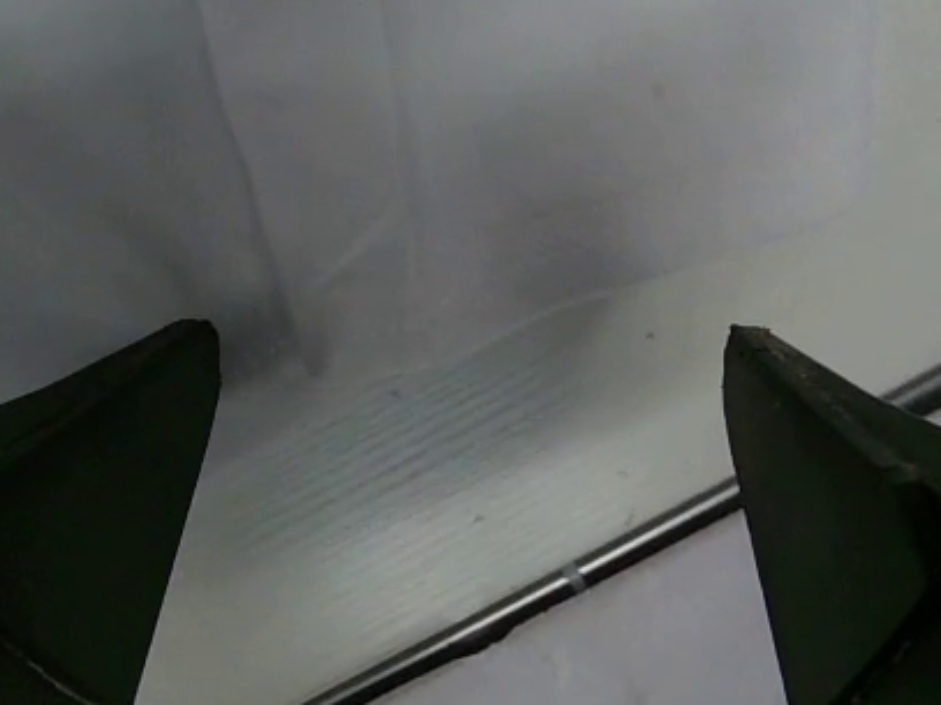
Does aligning the hand with the metal rail at (701, 505) involve moving right?
Yes
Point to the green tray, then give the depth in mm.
I don't see any green tray in this image.
